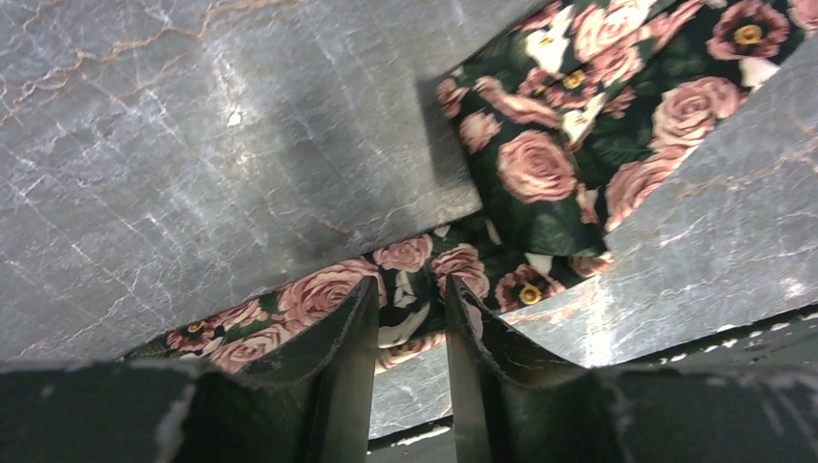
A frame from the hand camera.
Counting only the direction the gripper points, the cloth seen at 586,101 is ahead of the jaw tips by 5.3 cm.
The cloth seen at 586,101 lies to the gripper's right.
